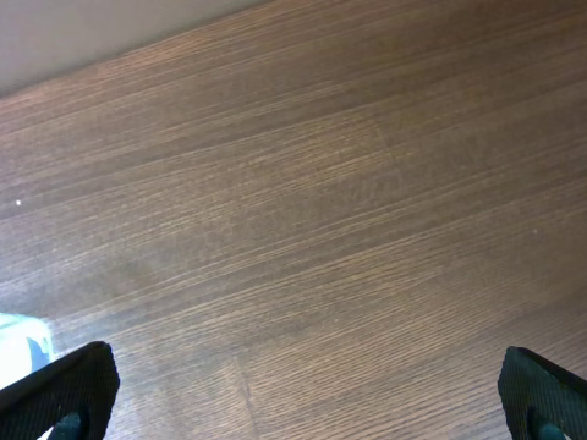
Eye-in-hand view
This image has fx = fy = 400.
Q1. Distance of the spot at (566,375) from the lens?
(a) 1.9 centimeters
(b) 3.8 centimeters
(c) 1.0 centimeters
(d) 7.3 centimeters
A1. d

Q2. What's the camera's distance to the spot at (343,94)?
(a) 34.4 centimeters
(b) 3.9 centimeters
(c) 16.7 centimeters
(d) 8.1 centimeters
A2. a

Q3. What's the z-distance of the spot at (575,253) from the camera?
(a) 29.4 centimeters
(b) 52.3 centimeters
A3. a

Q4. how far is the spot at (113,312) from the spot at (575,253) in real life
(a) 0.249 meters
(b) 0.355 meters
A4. b

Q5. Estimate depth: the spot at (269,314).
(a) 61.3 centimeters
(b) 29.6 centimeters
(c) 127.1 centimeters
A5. b

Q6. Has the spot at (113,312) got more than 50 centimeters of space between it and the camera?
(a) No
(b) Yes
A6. a

